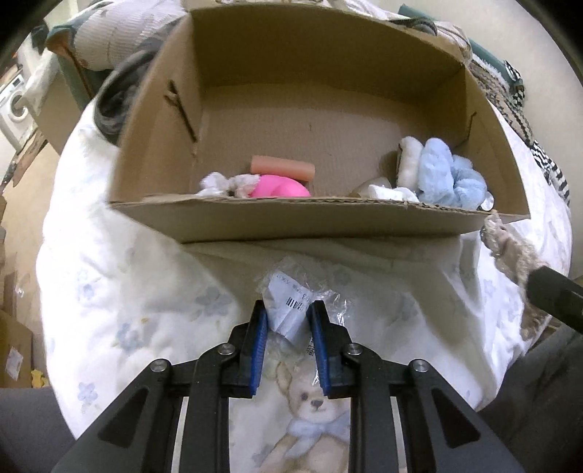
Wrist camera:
Report the depth value at the point at (225, 59). [cm]

Around 15.6 centimeters.

What's farther from the viewpoint: the point at (197, 149) or the point at (317, 291)?

The point at (197, 149) is further away.

The point at (401, 206) is how far from the point at (317, 291), in cm?

Approximately 7.7 centimeters.

ok so the point at (178, 182) and the point at (313, 136), which one is further away from the camera in this shot

It's the point at (313, 136).

